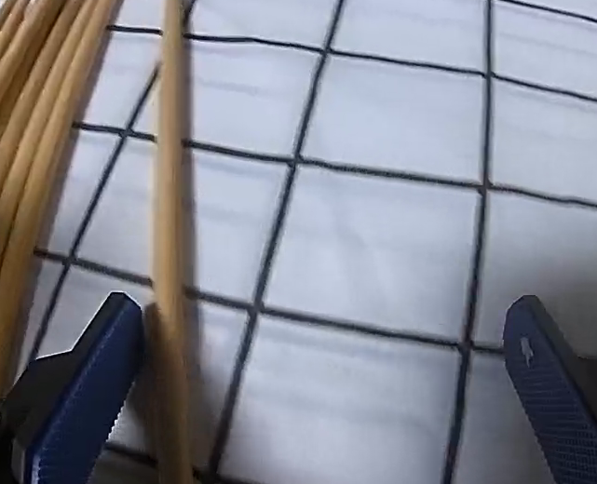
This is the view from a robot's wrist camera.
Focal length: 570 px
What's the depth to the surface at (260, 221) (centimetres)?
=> Maybe 13.6 cm.
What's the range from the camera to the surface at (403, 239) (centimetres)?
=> Depth: 13.1 cm.
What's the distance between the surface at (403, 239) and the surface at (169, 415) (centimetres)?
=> Just about 6.5 cm.
